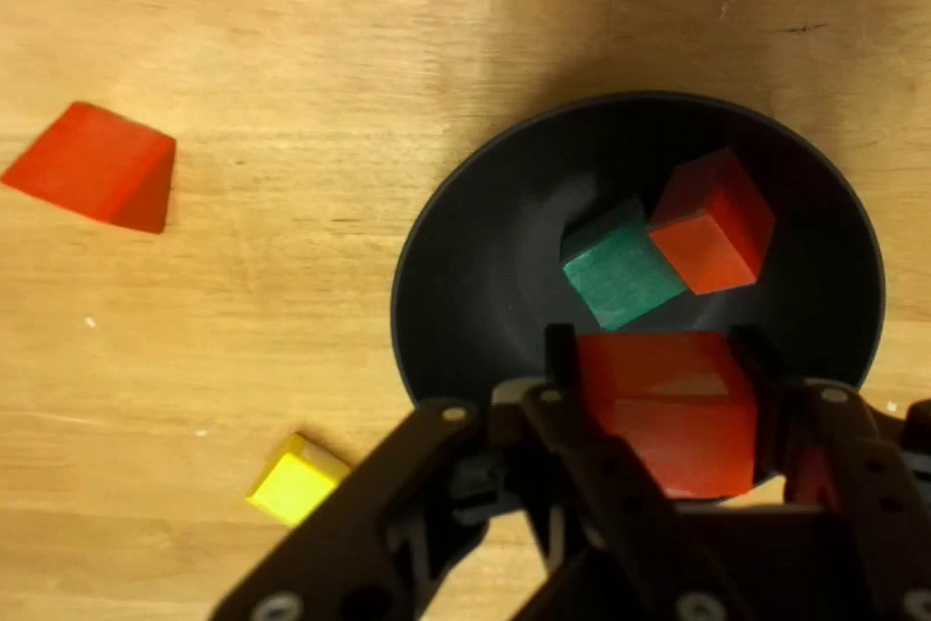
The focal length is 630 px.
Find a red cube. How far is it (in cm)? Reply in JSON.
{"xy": [712, 221], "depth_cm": 21.7}
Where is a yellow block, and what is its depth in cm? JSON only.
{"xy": [302, 475], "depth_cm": 31.3}
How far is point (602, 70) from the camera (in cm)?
24.1
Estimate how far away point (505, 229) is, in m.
0.262
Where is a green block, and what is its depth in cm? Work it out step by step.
Location: (616, 268)
Opposite edges: (592, 221), (644, 313)
Size in pixels = √((644 − 592)² + (313 − 221)²) = 106 px
True size ≈ 4.3 cm
Depth = focal length × true size / size in pixels = 630 × 4.3 / 106 = 25.6 cm
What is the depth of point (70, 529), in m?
0.379
